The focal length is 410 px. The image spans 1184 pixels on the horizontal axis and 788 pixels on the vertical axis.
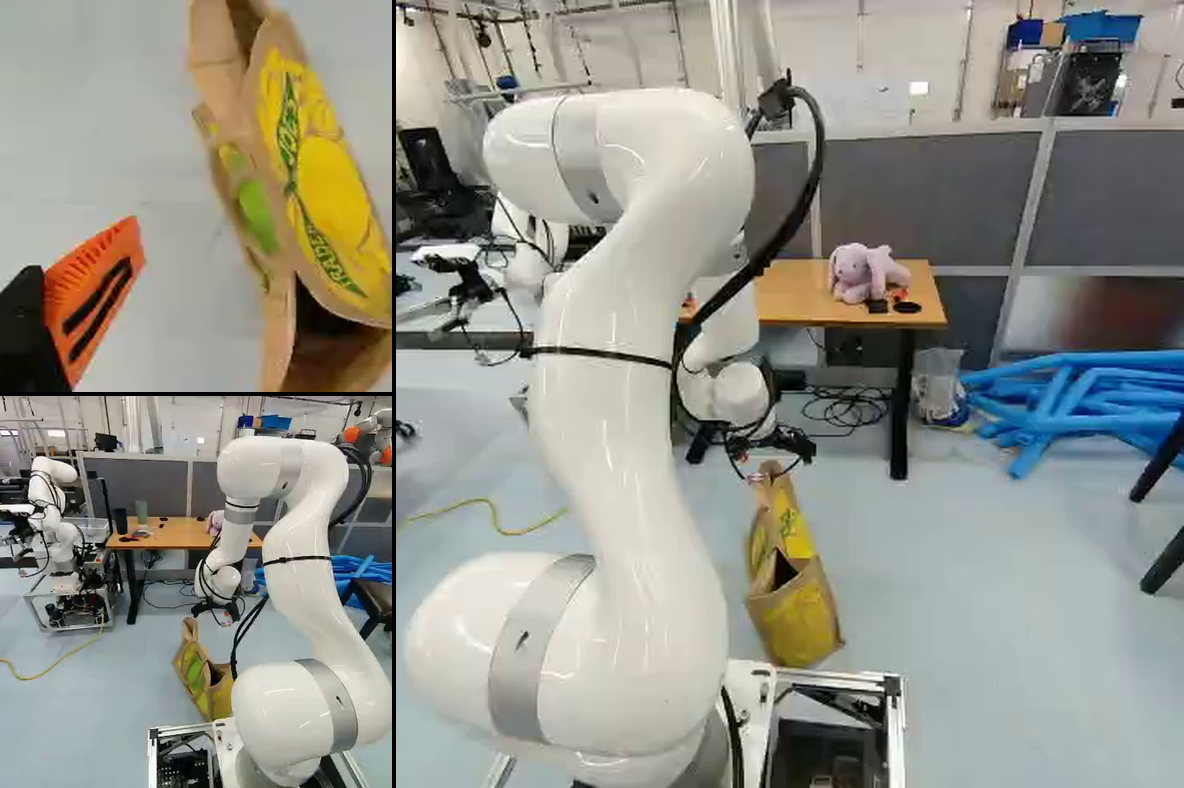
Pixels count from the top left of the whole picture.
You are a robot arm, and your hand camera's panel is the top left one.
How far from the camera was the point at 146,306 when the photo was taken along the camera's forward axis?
0.780 metres

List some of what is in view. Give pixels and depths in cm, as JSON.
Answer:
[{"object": "bag", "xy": [331, 180], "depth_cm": 55.2}]

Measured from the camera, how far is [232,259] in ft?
2.410

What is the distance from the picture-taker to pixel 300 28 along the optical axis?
667mm

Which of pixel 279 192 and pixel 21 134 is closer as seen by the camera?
pixel 279 192

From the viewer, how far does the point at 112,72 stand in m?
0.759

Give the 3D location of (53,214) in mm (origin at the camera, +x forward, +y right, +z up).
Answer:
(808, -235, -28)

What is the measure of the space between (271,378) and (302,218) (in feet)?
0.534

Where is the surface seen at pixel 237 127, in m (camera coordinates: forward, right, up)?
(0.415, 0.041, 0.069)

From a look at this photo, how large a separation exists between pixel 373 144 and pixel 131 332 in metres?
0.529

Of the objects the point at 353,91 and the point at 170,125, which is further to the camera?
the point at 170,125

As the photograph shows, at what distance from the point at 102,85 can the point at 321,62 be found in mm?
385

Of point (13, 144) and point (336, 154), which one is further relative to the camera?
point (13, 144)

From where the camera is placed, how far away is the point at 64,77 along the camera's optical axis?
2.563 ft

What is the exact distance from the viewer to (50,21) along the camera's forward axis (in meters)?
0.779

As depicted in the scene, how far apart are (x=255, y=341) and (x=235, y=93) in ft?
1.554

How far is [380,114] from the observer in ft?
2.120

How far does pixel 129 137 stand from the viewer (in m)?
0.762
